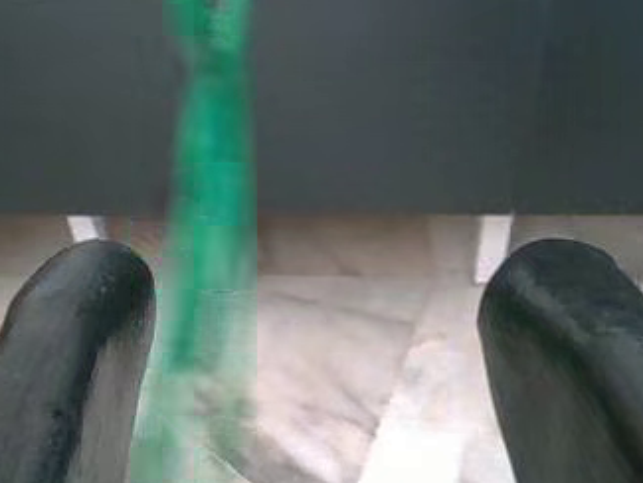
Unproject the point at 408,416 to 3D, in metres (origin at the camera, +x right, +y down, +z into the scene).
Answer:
(0.103, 0.211, 0.956)

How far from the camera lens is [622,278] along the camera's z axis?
0.100m

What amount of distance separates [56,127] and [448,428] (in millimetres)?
568

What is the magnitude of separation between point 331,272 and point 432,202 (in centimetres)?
26.0

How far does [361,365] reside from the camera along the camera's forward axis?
1014 mm

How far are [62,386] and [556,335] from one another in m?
0.051

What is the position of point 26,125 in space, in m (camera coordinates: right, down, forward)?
(-0.326, -0.127, 0.857)

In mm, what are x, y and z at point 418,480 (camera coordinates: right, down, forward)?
(108, 269, 894)

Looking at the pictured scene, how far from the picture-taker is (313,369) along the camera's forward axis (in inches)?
39.73

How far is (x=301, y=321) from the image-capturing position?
1.066 metres

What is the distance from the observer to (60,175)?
0.903 meters

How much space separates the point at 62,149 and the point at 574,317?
0.860 metres

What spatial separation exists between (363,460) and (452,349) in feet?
0.661

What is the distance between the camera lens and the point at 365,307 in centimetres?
108.6

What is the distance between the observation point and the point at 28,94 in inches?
32.69

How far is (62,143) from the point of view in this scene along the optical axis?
87.2 cm

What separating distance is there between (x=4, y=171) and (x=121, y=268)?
870 mm

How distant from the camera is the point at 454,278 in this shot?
3.683 ft
